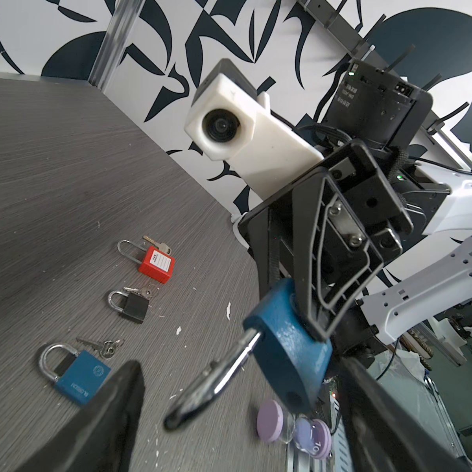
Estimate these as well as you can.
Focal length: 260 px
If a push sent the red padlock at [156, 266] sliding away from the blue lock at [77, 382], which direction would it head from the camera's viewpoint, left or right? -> right
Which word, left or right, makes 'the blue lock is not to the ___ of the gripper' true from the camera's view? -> right
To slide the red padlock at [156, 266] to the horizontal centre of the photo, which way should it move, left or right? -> right
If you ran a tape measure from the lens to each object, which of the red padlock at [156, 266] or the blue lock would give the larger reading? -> the red padlock
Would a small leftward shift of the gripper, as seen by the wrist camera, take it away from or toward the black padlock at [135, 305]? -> toward
